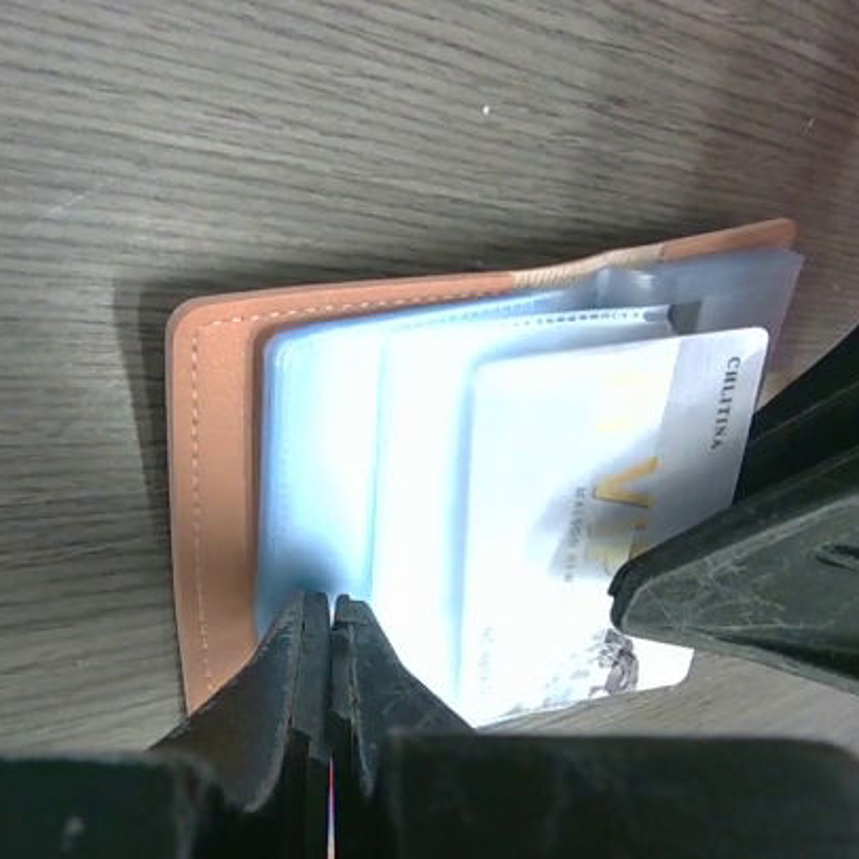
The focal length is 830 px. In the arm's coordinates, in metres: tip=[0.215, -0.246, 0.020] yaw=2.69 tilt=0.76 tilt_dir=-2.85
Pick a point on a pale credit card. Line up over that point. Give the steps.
Pale credit card: at (604, 449)
Where the gripper would land: (297, 593)
Gap right in the picture ≈ 0.046 m
Gap up in the picture ≈ 0.028 m
Picture right, in the arm's axes = (cos(yaw), sin(yaw)) = (cos(2.69), sin(2.69)) = (-0.900, 0.436)
Picture up, in the arm's axes = (-sin(yaw), cos(yaw)) = (-0.436, -0.900)
Move = gap right × picture right + gap up × picture up = 0.046 × (-0.900, 0.436) + 0.028 × (-0.436, -0.900) = (-0.054, -0.005) m
New position = tip + move = (0.215, -0.246) + (-0.054, -0.005) = (0.161, -0.251) m
Distance to move = √((-0.054)² + (-0.005)²) = 0.054 m
Lined up to begin with (within 0.02 m)? 0.054 ≥ 0.02, so no
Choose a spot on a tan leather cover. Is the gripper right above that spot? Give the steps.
Tan leather cover: at (218, 333)
Where the gripper would land: (297, 593)
Gap right in the picture ≈ -0.016 m
Gap up in the picture ≈ 0.052 m
Picture right, in the arm's axes = (cos(yaw), sin(yaw)) = (cos(2.69), sin(2.69)) = (-0.900, 0.436)
Picture up, in the arm's axes = (-sin(yaw), cos(yaw)) = (-0.436, -0.900)
Move = gap right × picture right + gap up × picture up = -0.016 × (-0.900, 0.436) + 0.052 × (-0.436, -0.900) = (-0.008, -0.054) m
New position = tip + move = (0.215, -0.246) + (-0.008, -0.054) = (0.207, -0.300) m
Distance to move = √((-0.008)² + (-0.054)²) = 0.055 m
Lined up (within 0.02 m)? 0.055 ≥ 0.02, so no
